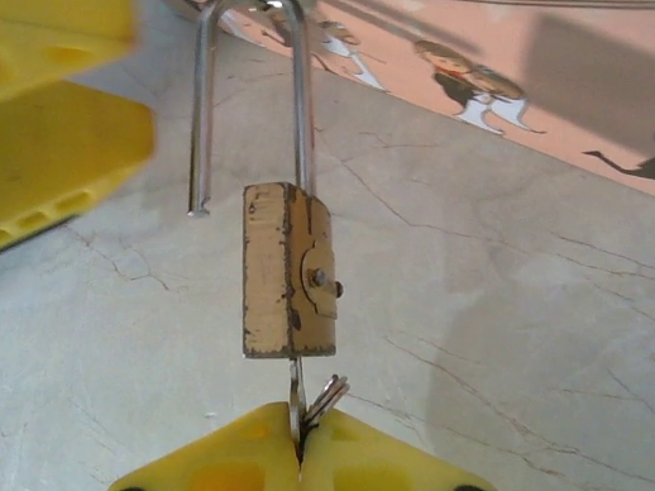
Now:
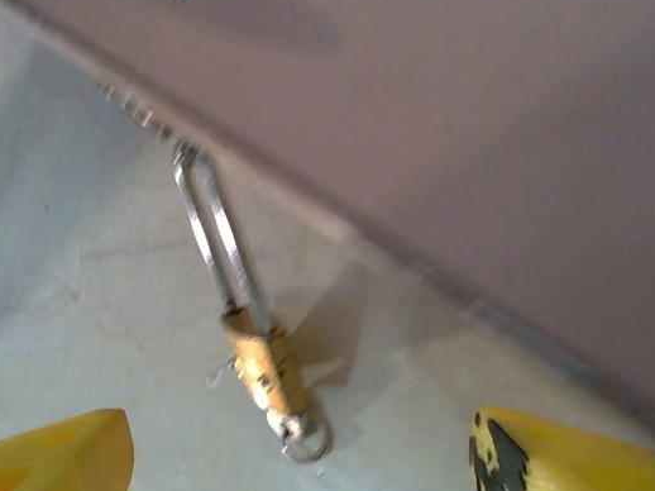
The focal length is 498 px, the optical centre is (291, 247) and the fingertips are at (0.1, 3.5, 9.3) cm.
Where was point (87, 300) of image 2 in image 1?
[103, 244]
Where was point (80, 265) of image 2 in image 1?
[95, 208]
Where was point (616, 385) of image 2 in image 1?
out of view
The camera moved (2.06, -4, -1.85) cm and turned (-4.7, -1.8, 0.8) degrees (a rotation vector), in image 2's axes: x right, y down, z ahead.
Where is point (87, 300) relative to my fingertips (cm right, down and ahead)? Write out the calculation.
Same point in image 1: (103, 244)
Lens distortion: small
Corrected for the turn = (103, 244) rotated by (4.7, 1.8, -0.8) degrees = (120, 206)
Disparity in y = 206 − 300 = -94 px
Pixels from centre = 206 − 247 = -41 px
Depth = (focal length × move down − pixels from centre × move ahead) / disparity = (498 × (-4) − (-41) × (-1.85)) / (-94) = (-1992 − 75.85) / (-94) = -2067.85 / (-94) = 22.0 cm
Right of the camera = (x − centre x) × depth / focal length = (87 − 291) × 22.0 / 498 = -9.0 cm
Down from the camera = (y − centre y) × depth / focal length = (300 − 247) × 22.0 / 498 = 2.3 cm
Offset = (right, down, depth) − fingertips = (-9.0, 2.3, 22.0) − (0.1, 3.5, 9.3) = (-9.1, -1.2, 12.7) cm
Is that point where the fingertips would close? no
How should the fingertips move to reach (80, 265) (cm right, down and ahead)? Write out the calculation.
Same point in image 1: (95, 208)
Lens distortion: small
Corrected for the turn = (95, 208) rotated by (4.7, 1.8, -0.8) degrees = (110, 170)
Disparity in y = 170 − 265 = -95 px
Pixels from centre = 170 − 247 = -77 px
Depth = (focal length × move down − pixels from centre × move ahead) / disparity = (498 × (-4) − (-77) × (-1.85)) / (-95) = (-1992 − 142.45) / (-95) = -2134.45 / (-95) = 22.5 cm
Right of the camera = (x − centre x) × depth / focal length = (80 − 291) × 22.5 / 498 = -9.5 cm
Down from the camera = (y − centre y) × depth / focal length = (265 − 247) × 22.5 / 498 = 0.8 cm
Offset = (right, down, depth) − fingertips = (-9.5, 0.8, 22.5) − (0.1, 3.5, 9.3) = (-9.6, -2.7, 13.2) cm
Is that point where the fingertips would close? no
